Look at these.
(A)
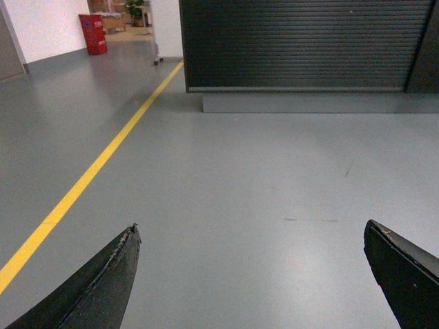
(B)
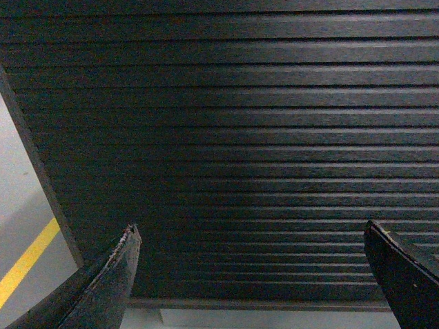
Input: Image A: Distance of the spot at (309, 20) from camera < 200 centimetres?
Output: yes
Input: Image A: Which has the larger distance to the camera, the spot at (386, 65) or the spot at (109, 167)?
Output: the spot at (386, 65)
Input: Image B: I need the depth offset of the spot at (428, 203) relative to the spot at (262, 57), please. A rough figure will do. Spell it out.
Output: seven centimetres
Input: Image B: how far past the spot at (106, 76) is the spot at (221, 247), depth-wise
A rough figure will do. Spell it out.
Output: twelve centimetres
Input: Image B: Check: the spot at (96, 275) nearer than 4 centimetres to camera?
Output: no
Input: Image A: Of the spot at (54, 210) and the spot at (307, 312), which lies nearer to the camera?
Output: the spot at (307, 312)
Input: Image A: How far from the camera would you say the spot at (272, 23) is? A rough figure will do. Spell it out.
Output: one hundred forty-eight centimetres
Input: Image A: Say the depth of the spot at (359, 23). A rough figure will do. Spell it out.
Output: one hundred forty-five centimetres
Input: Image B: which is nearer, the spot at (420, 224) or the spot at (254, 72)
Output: the spot at (254, 72)
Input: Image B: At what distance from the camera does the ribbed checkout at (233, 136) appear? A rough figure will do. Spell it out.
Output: thirty-three centimetres
